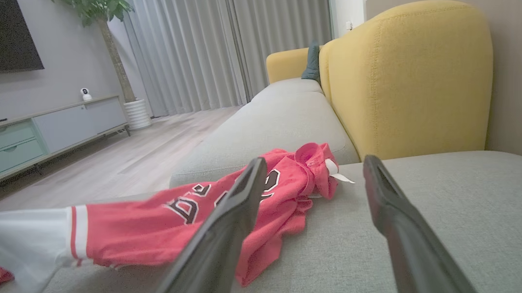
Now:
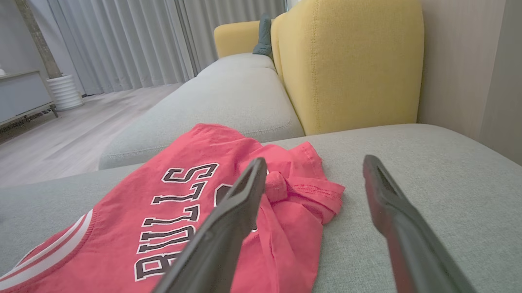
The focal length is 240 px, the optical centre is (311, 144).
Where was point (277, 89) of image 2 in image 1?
[328, 113]
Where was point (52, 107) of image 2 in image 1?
[126, 127]
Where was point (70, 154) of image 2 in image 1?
[140, 169]
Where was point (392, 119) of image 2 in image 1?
[457, 145]
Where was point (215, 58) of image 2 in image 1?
[266, 83]
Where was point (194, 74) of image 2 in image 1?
[247, 98]
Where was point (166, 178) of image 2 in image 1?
hidden
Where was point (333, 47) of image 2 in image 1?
[395, 73]
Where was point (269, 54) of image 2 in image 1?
[317, 79]
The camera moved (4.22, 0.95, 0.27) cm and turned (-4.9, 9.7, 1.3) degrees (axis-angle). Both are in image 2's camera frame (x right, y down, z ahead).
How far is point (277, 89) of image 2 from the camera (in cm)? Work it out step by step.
Same point in image 1: (328, 113)
Lens distortion: small
Corrected for the turn = (328, 113) rotated by (4.9, -9.7, -1.3) degrees = (286, 92)
Shift in x = 286 - 277 = 9 px, too small to triangulate
Estimated depth ≈ 103.5 cm
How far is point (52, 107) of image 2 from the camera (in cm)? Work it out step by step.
Same point in image 1: (126, 127)
Lens distortion: too large to triangulate
Estimated depth ≈ 246.5 cm
